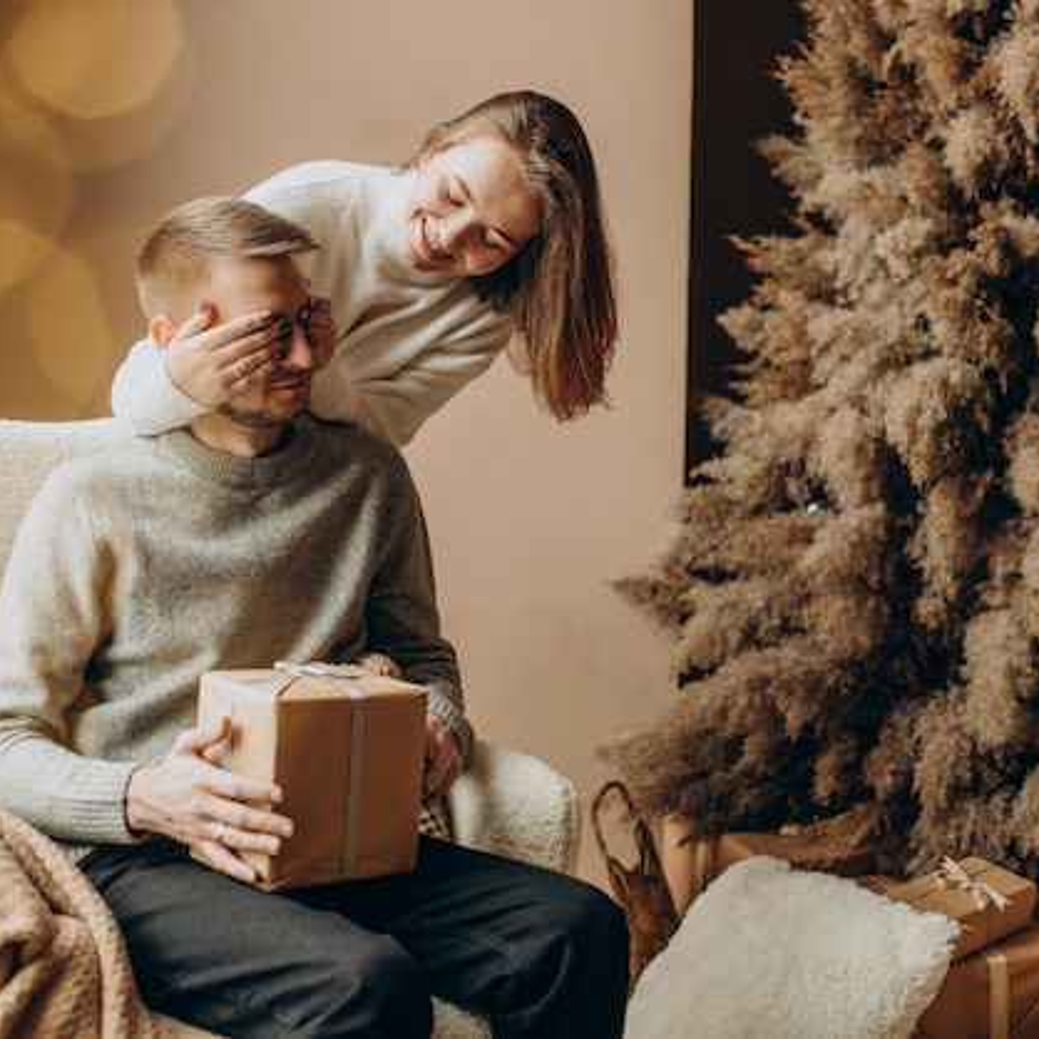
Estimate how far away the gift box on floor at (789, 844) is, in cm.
194.0
